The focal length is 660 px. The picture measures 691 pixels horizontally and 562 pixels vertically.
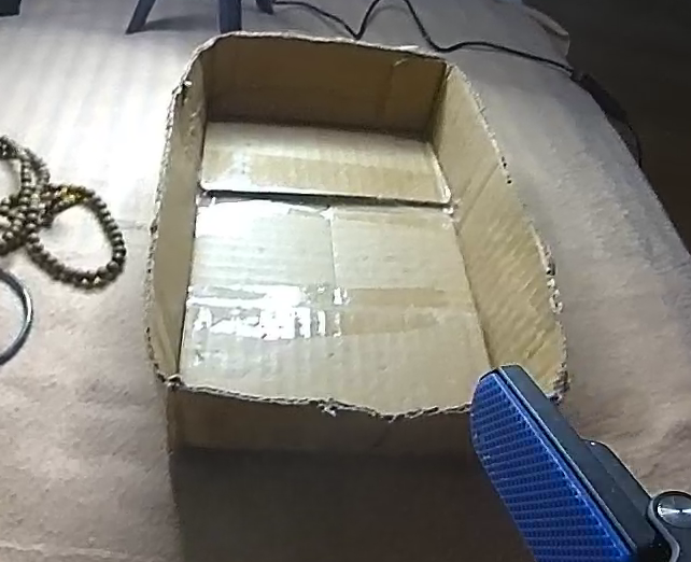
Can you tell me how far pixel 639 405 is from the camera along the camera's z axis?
0.321 m

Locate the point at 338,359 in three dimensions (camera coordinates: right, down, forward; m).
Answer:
(-0.003, 0.036, 0.307)

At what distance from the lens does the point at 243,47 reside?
1.301 ft

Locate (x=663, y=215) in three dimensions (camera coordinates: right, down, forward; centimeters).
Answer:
(23.6, -3.8, 44.5)

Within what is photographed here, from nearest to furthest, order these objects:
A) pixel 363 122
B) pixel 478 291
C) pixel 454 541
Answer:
1. pixel 454 541
2. pixel 478 291
3. pixel 363 122

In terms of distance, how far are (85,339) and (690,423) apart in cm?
31.4

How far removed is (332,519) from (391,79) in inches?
11.16

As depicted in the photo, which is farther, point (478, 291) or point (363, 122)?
point (363, 122)

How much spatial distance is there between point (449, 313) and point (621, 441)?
0.113 meters

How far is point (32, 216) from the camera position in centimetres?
33.2

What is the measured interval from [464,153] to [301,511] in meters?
0.233

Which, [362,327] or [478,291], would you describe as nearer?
[362,327]

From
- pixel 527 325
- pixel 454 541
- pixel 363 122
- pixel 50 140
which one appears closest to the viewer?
pixel 454 541

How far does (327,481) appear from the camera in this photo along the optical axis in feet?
0.883

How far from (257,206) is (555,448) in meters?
0.299

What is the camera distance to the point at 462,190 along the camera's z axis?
390mm

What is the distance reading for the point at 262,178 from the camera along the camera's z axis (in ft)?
1.262

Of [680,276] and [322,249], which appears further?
[680,276]

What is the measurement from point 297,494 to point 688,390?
224 mm

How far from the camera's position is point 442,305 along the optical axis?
34.4 centimetres

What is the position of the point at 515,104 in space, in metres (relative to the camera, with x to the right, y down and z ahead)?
(0.142, -0.136, 0.513)

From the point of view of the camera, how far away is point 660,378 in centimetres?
33.7

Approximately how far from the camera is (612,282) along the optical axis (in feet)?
1.257
